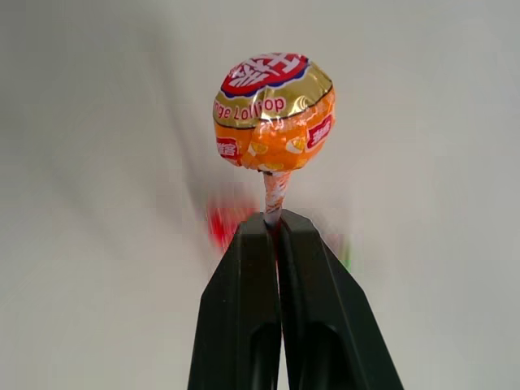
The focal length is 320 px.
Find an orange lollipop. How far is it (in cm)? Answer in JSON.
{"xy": [274, 113], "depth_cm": 7.4}
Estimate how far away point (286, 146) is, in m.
0.08
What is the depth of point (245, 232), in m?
0.08
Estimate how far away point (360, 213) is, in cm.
17.4
